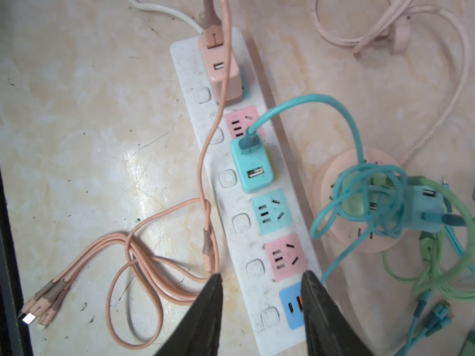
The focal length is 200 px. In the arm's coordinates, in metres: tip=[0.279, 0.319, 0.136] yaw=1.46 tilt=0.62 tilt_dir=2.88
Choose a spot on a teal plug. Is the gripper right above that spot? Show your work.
Teal plug: pixel (254, 169)
Going straight down, the gripper lands at: (248, 242)
Error right in the picture ≈ 0.002 m
Error up in the picture ≈ 0.059 m
Picture right, in the arm's axes = (cos(yaw), sin(yaw)) = (cos(1.46), sin(1.46)) = (0.111, 0.994)
Picture up, in the arm's axes = (-sin(yaw), cos(yaw)) = (-0.994, 0.111)
Move = error right × picture right + error up × picture up = 0.002 × (0.111, 0.994) + 0.059 × (-0.994, 0.111) = (-0.058, 0.009) m
Goal = tip + move = (0.279, 0.319) + (-0.058, 0.009) = (0.221, 0.328) m
Distance to move = √((-0.058)² + 0.009²) = 0.059 m
Lined up (within 0.02 m)? 0.059 ≥ 0.02, so no
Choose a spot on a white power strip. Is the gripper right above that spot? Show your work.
White power strip: pixel (228, 200)
Going straight down, the gripper lands at: (248, 242)
Error right in the picture ≈ -0.019 m
Error up in the picture ≈ 0.036 m
Picture right, in the arm's axes = (cos(yaw), sin(yaw)) = (cos(1.46), sin(1.46)) = (0.111, 0.994)
Picture up, in the arm's axes = (-sin(yaw), cos(yaw)) = (-0.994, 0.111)
Move = error right × picture right + error up × picture up = -0.019 × (0.111, 0.994) + 0.036 × (-0.994, 0.111) = (-0.038, -0.015) m
Goal = tip + move = (0.279, 0.319) + (-0.038, -0.015) = (0.241, 0.304) m
Distance to move = √((-0.038)² + (-0.015)²) = 0.041 m
Lined up (within 0.02 m)? 0.041 ≥ 0.02, so no
